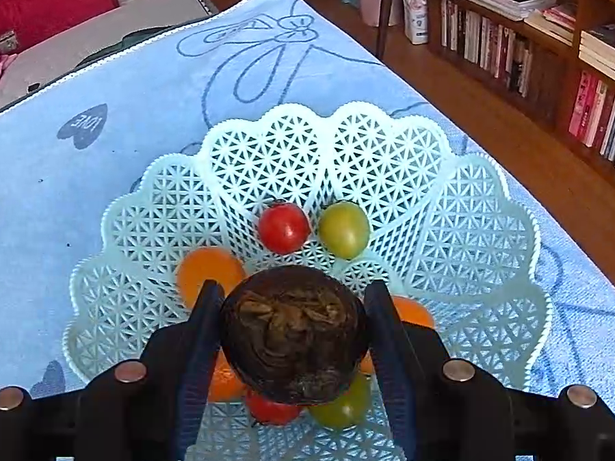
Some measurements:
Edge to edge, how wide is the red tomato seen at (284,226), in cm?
Something like 3.0 centimeters.
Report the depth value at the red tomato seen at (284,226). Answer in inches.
About 9.0 inches.
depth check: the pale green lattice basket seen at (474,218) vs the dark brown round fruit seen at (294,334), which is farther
The pale green lattice basket is the farther one.
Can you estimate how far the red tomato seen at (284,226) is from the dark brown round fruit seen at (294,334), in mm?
130 millimeters or so.
